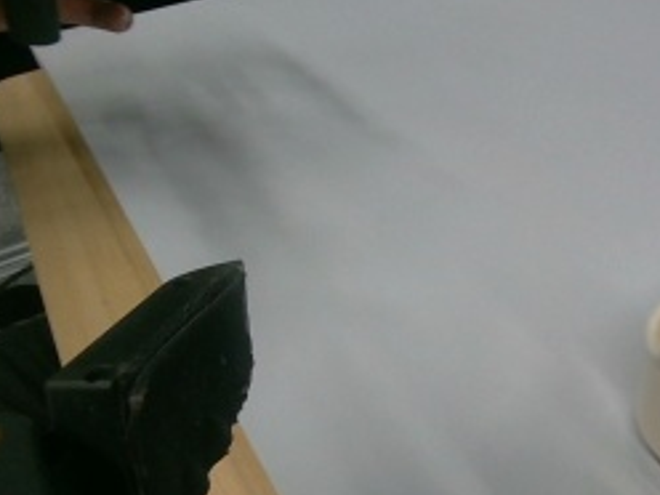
[INFO] the point at (453, 445) vs the point at (605, 126) nearer: the point at (453, 445)
[INFO] depth diff the point at (365, 184) - the point at (347, 336): 7.8 centimetres
[INFO] the point at (331, 38) distance from viewpoint: 48.6 centimetres
[INFO] camera range gap the point at (75, 113) over the point at (586, 333): 20.7 centimetres
